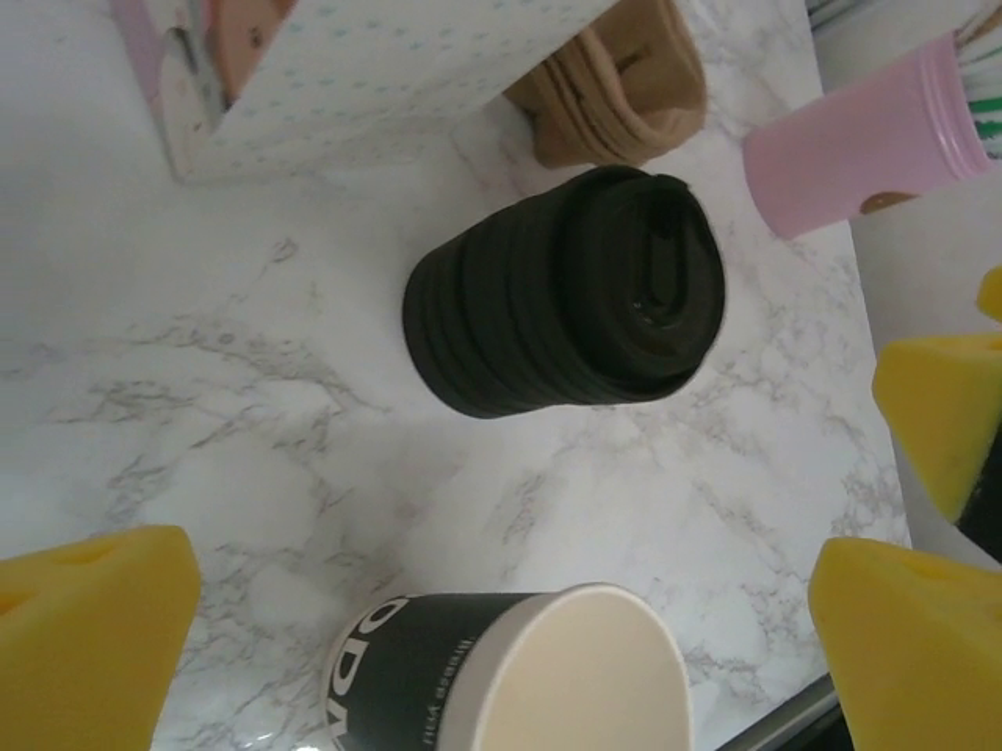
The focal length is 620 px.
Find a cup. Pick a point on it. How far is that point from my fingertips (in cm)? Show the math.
Where the fingertips would meet: pixel (505, 563), depth ≈ 9.5 cm
Cup: pixel (575, 668), depth ≈ 18.3 cm
Ahead = object depth − fingertip depth = 18.3 − 9.5 = 8.8 cm
Right of the fingertips ≈ 2.2 cm
Down from the fingertips ≈ 5.9 cm
Total distance = √(ahead² + right² + down²) = √(8.8² + 2.2² + 5.9²) = 10.8 cm
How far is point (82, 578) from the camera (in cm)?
7.2
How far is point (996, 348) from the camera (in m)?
0.121
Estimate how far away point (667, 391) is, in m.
0.226
